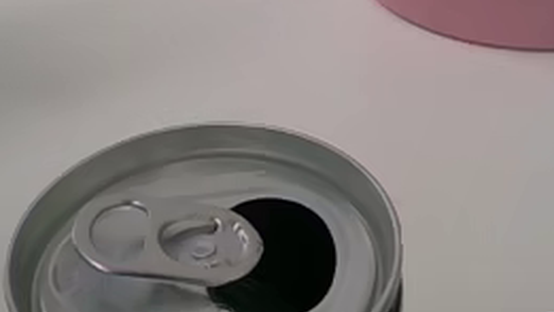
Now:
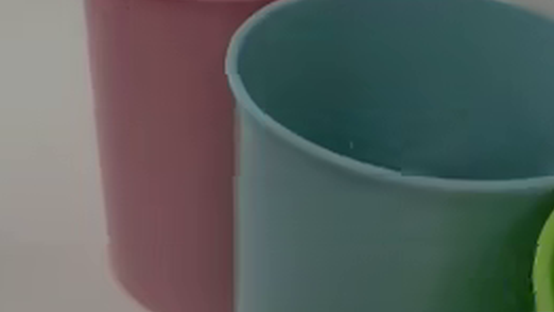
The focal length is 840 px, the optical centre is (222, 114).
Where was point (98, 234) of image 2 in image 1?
out of view
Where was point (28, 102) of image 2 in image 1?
out of view
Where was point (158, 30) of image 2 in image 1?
out of view
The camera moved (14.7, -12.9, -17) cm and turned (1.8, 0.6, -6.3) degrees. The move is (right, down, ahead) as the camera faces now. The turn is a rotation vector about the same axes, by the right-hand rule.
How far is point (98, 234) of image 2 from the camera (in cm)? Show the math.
Same point in image 1: out of view, so can't triangulate
Depth: about 58.0 cm
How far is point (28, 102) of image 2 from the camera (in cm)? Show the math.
Same point in image 1: out of view, so can't triangulate
Depth: about 72.6 cm
